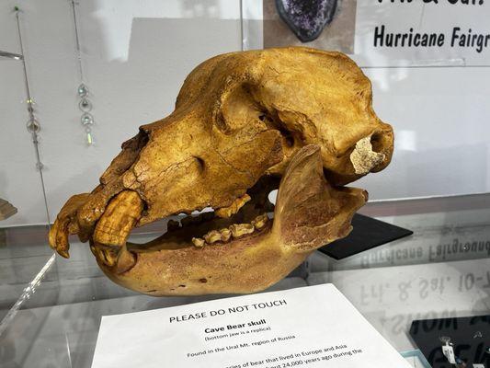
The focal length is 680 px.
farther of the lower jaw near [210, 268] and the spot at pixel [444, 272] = spot at pixel [444, 272]
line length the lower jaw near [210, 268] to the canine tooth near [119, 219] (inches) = 5.2
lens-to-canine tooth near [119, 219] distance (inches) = 29.8
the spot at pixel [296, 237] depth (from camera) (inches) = 33.8
